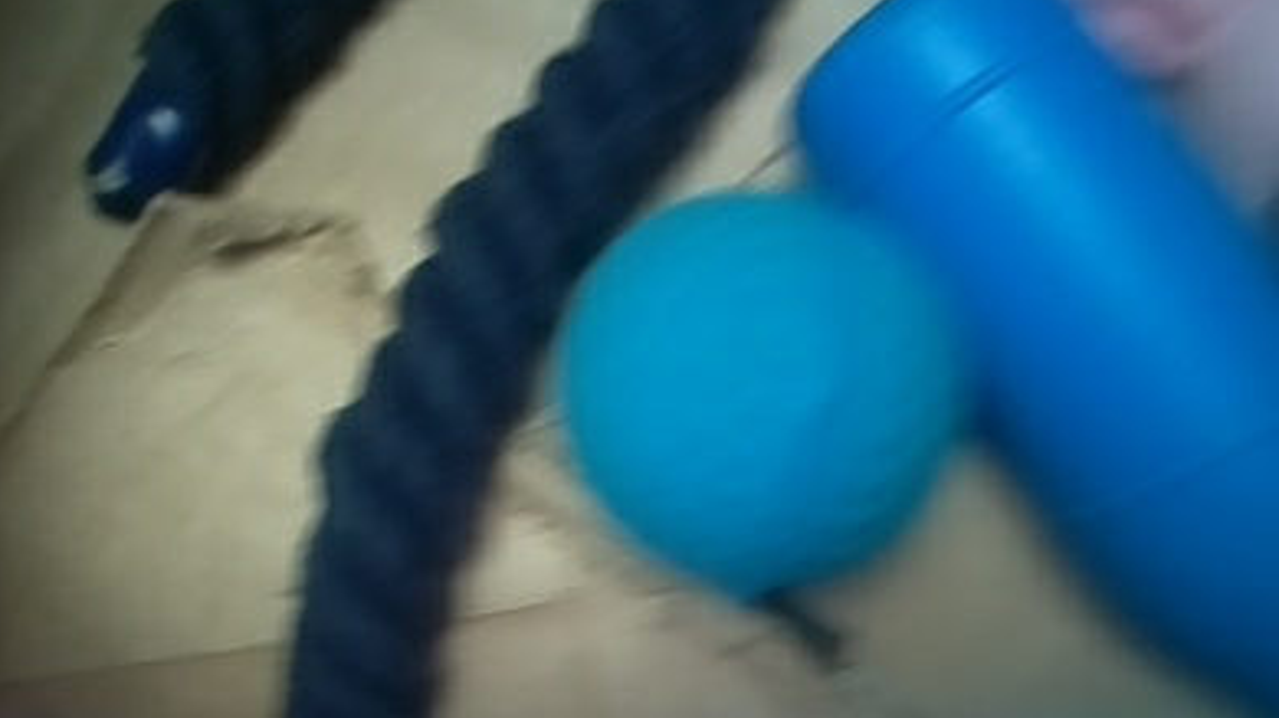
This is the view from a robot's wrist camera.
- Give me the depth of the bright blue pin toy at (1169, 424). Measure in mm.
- About 103 mm.
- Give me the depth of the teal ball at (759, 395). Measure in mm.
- About 100 mm.
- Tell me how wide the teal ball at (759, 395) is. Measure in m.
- My estimate is 0.039 m.
